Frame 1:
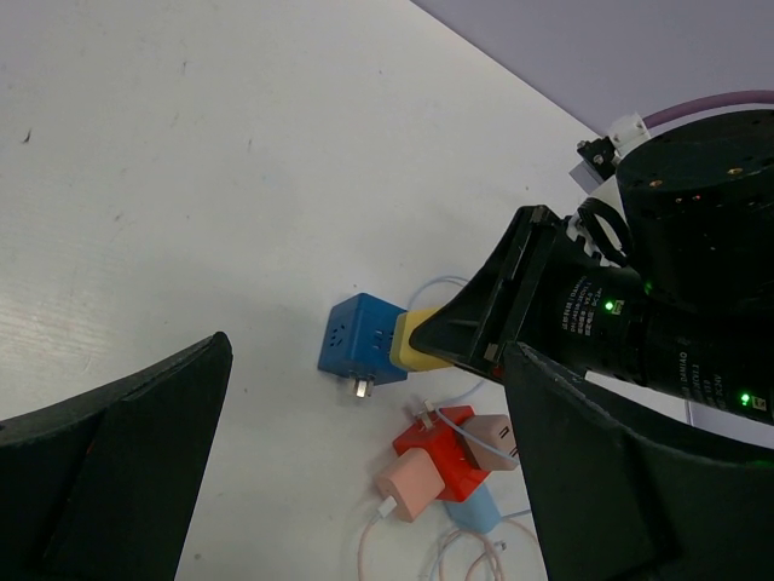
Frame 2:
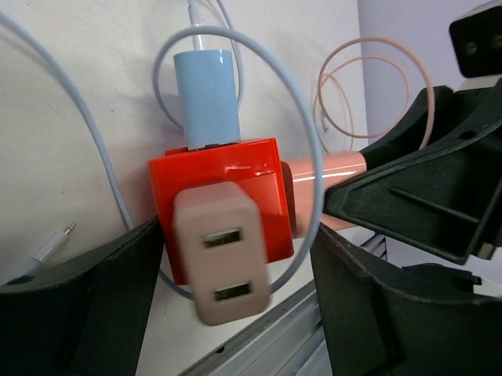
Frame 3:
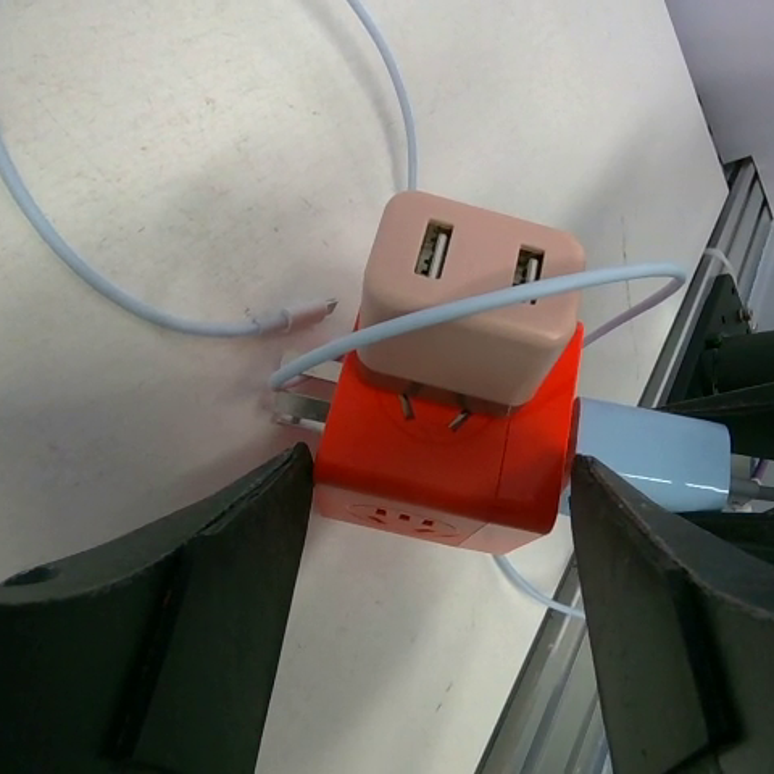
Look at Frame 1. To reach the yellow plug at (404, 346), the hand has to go right.
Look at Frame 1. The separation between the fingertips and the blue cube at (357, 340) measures 227 mm.
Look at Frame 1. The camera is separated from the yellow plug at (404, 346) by 338 mm.
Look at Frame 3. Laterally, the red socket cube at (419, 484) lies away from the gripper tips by 4 mm to the left.
